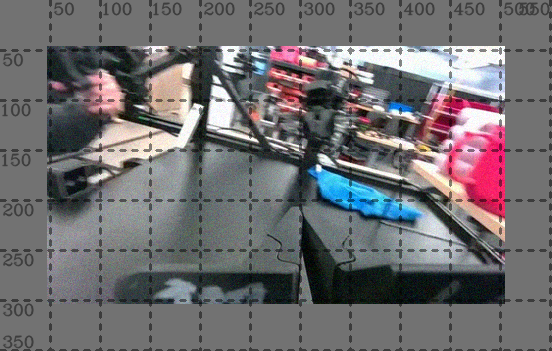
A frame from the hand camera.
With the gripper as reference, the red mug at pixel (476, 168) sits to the right.
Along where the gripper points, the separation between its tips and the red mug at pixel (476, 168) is 0.164 metres.
